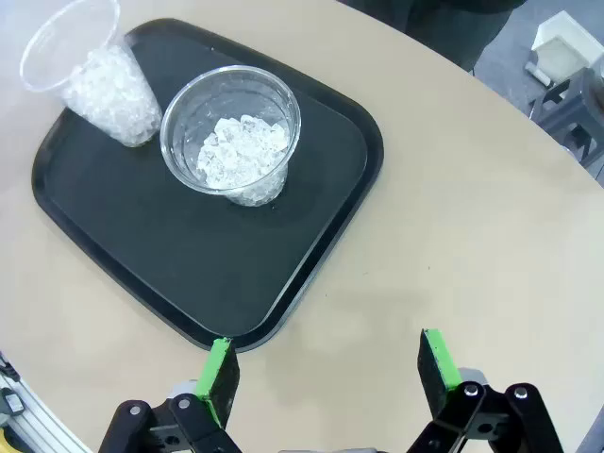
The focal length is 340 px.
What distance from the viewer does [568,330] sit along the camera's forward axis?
0.26m

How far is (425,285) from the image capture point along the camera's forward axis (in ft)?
0.92

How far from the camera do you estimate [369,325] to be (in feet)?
0.92

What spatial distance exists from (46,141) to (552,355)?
0.62 m

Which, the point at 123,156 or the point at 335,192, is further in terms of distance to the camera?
the point at 123,156

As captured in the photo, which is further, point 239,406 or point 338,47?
point 338,47

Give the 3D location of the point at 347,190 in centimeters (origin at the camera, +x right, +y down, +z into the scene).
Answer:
(4.6, -4.2, 30.1)

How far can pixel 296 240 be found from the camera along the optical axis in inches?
11.78

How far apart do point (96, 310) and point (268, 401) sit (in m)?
0.20

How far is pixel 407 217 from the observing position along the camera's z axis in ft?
0.96

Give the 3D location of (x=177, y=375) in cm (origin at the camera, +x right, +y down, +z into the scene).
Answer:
(-11.0, 12.9, 29.2)

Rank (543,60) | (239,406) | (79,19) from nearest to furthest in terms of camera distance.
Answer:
(79,19)
(239,406)
(543,60)

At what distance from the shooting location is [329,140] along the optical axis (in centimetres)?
31.0

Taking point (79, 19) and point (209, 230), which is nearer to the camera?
point (79, 19)

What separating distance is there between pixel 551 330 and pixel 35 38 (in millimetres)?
529

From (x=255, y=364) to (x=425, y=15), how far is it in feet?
1.79

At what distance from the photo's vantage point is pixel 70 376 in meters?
0.31

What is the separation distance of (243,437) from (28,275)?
1.057 feet

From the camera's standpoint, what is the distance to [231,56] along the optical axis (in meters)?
0.34

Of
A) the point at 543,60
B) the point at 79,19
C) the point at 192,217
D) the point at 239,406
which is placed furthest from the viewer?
the point at 543,60

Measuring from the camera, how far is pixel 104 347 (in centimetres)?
30.7

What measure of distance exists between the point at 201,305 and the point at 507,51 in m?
1.59

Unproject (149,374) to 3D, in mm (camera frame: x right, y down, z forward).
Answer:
(-142, 133, 296)
